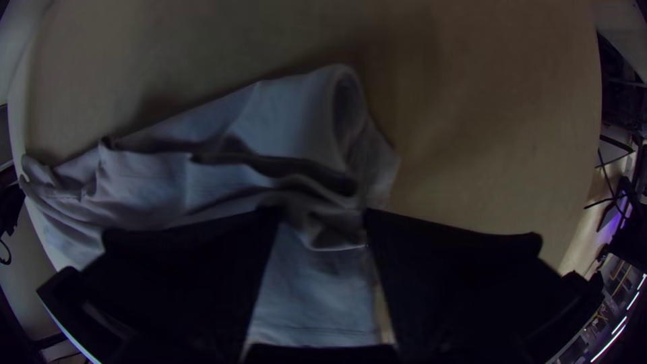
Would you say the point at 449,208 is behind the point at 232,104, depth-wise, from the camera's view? Yes
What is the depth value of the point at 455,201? 120 mm
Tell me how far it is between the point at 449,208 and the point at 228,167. 124 mm
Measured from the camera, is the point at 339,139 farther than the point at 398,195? No
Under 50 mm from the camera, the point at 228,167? No
